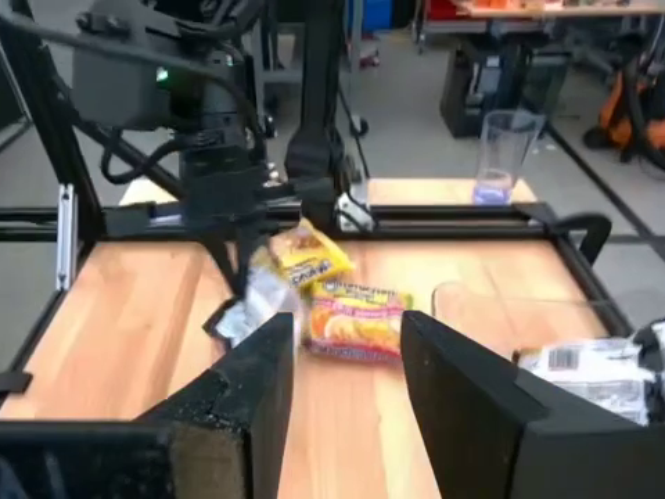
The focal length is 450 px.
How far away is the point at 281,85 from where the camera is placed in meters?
3.264

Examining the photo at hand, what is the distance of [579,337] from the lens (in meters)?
0.574

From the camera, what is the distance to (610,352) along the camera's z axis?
45.2 centimetres

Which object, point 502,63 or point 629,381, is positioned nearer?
point 629,381

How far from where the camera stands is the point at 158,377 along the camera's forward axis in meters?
0.502

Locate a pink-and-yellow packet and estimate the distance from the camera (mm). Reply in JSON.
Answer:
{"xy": [358, 319], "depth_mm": 540}

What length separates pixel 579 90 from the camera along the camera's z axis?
3.462 meters

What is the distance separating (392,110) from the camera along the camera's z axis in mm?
3160

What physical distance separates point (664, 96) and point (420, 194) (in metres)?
2.310

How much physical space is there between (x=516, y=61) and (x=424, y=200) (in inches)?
89.18

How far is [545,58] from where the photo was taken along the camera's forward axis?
2.613 meters

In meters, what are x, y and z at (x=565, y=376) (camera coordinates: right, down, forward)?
(0.222, 0.121, 0.439)

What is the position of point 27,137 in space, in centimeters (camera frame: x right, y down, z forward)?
(-189.4, -69.1, 262.8)

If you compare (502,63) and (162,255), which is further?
(502,63)

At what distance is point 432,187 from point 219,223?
0.565 m

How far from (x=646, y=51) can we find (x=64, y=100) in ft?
9.918

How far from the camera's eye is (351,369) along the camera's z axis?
1.714ft

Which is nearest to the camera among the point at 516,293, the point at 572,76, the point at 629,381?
the point at 629,381
